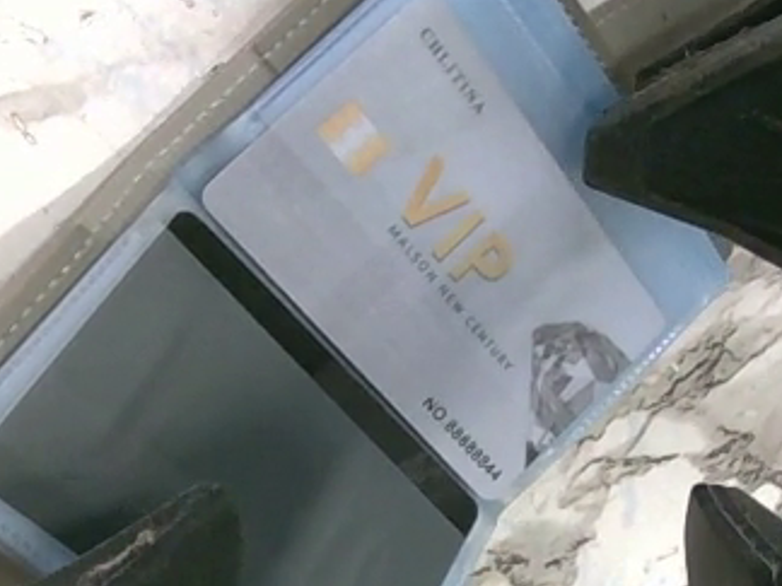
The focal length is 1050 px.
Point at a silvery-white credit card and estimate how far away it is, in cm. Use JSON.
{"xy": [404, 206], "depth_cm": 18.8}
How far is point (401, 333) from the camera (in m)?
0.193
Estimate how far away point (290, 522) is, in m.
0.182
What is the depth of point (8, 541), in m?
0.155
